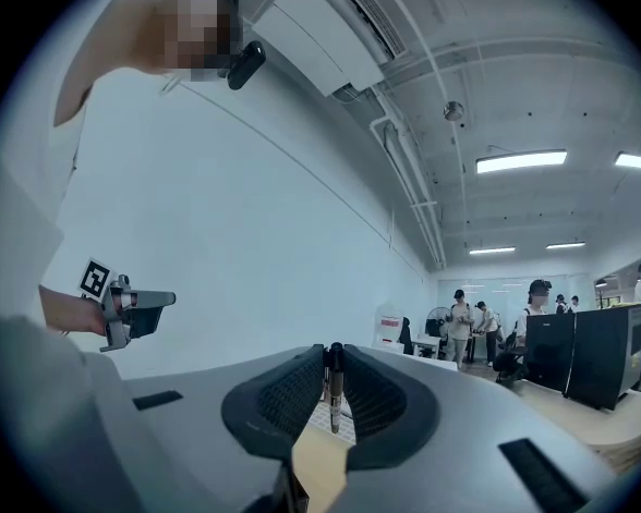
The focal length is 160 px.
Q: Guess how far the spot at column 450, row 170 is from the lens.
1) 2.8 feet
2) 4.7 feet
3) 1.7 feet
4) 7.7 feet
A: 4
Q: The spot at column 310, row 270 farther than the spot at column 234, row 179 by?
1) 1.2 feet
2) 0.3 feet
3) 0.6 feet
A: 1
Q: What depth does the camera see the spot at column 402, row 221 at?
1) 9.5 feet
2) 5.4 feet
A: 1
Q: Which is further off, the spot at column 282, row 308 or the spot at column 406, row 285?
1) the spot at column 282, row 308
2) the spot at column 406, row 285
A: 2
